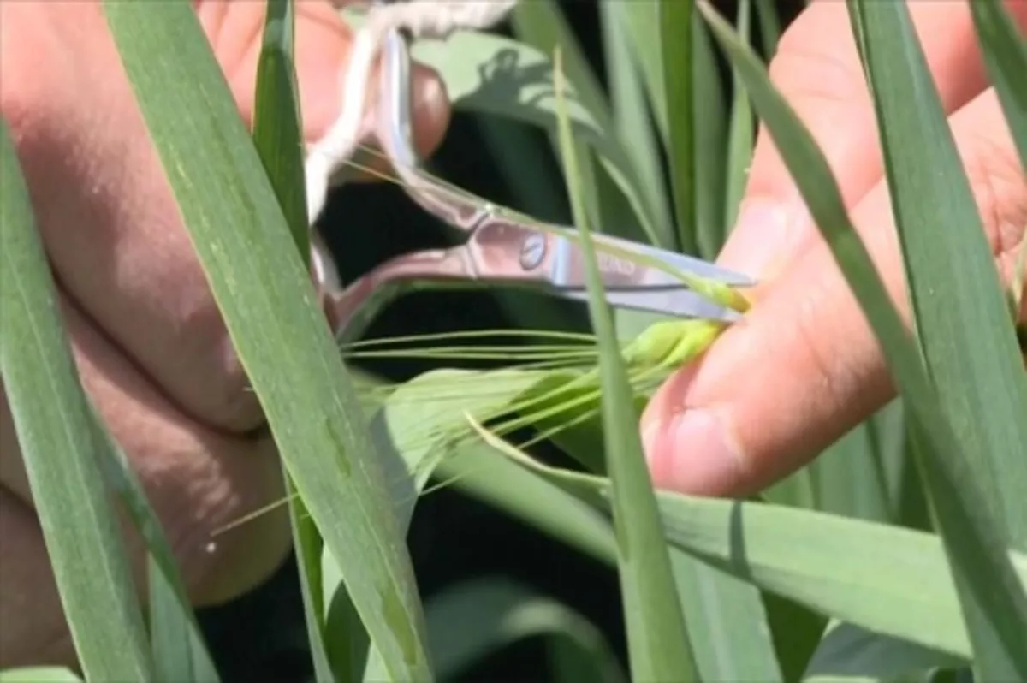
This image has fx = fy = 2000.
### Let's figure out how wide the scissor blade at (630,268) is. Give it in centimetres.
0.7 centimetres

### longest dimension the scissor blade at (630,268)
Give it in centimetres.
2.9 centimetres

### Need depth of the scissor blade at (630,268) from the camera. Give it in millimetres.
281 millimetres

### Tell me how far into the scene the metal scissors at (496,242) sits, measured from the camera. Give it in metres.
0.297 metres

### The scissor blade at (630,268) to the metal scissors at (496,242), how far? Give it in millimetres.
25 millimetres

